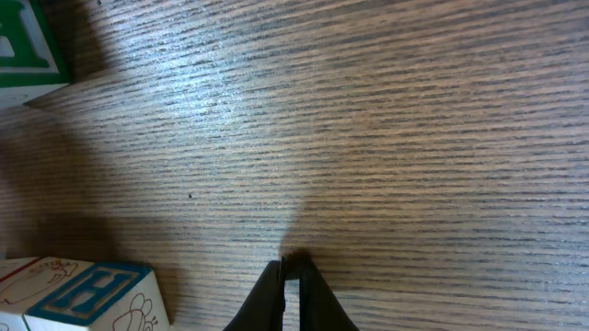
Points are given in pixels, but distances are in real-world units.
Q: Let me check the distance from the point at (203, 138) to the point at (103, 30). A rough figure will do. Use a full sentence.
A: In the real scene, the point at (203, 138) and the point at (103, 30) are separated by 4 cm, point to point.
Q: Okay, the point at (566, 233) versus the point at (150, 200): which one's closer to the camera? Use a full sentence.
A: Between the point at (566, 233) and the point at (150, 200), the one more in the foreground is the point at (566, 233).
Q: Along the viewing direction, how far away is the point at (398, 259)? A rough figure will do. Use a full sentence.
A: Along the camera's viewing axis, the point at (398, 259) is 9 cm out.
